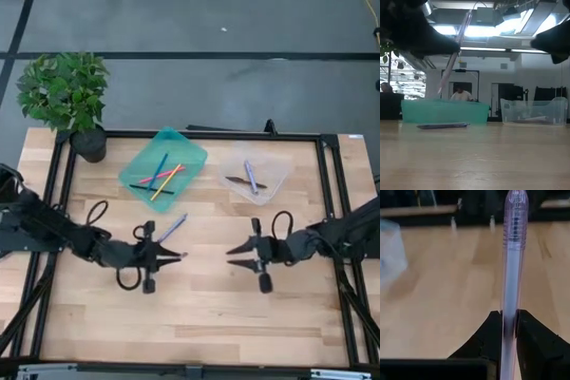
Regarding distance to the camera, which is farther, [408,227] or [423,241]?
[408,227]

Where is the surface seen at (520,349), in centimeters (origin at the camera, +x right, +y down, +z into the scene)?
(1.9, 2.7, 8.1)

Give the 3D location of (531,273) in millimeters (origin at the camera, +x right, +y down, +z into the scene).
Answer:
(102, -20, 357)

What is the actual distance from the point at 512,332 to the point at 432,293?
10.74 inches

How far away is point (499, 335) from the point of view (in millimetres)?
76

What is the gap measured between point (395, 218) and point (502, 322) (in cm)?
62.5

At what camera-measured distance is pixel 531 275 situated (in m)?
0.353

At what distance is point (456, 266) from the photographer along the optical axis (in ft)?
1.318

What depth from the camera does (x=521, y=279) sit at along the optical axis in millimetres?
347

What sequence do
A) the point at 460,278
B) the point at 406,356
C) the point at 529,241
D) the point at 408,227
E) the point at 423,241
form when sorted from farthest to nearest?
the point at 408,227 → the point at 423,241 → the point at 529,241 → the point at 460,278 → the point at 406,356

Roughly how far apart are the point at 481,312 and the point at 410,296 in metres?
0.129

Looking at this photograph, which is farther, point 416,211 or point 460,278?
point 416,211

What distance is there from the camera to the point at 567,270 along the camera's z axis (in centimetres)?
35.3

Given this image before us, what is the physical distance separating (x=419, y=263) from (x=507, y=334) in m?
0.370

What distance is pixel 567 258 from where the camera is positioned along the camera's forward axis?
0.382 meters

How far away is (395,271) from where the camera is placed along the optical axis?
0.398m

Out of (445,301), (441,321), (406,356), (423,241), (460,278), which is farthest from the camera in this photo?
(423,241)

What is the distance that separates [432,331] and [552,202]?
50.6 centimetres

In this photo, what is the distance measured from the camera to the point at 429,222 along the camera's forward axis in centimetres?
58.4

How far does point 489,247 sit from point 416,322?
0.777ft

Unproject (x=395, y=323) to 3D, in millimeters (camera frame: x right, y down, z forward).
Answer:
(-115, 57, 300)

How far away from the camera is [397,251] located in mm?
384

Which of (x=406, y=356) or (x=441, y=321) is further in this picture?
(x=441, y=321)
